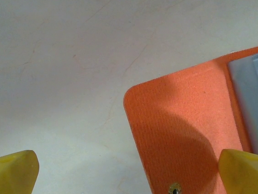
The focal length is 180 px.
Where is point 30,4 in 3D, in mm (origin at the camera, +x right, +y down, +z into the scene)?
(-83, -78, 146)

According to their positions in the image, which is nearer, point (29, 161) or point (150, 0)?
point (29, 161)

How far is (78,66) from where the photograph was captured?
0.474ft

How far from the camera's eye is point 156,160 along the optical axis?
3.09 inches

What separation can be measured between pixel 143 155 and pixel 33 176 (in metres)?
0.06

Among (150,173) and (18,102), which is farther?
(18,102)

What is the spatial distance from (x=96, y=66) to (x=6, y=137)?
0.450 feet

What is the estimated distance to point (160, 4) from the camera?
116 mm

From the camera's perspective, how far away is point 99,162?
15.9cm

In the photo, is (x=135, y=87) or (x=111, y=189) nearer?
(x=135, y=87)

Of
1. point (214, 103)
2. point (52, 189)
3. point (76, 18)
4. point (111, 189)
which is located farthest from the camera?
point (52, 189)

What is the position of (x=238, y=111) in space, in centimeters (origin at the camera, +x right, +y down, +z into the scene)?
(6.6, 0.9, 11.0)

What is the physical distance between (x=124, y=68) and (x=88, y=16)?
0.05m

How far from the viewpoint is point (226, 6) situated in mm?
105

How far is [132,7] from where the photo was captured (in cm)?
12.2

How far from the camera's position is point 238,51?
109 millimetres

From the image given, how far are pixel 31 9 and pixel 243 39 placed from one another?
0.16m

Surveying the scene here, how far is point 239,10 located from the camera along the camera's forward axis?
104 millimetres

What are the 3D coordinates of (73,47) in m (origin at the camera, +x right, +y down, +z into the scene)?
(-0.044, -0.040, 0.142)

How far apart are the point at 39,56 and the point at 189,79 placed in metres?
0.13

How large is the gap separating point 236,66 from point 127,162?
10.6 centimetres

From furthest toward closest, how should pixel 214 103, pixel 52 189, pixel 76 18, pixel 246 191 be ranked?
pixel 52 189 > pixel 76 18 > pixel 214 103 > pixel 246 191

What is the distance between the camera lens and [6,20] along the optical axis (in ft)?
0.52
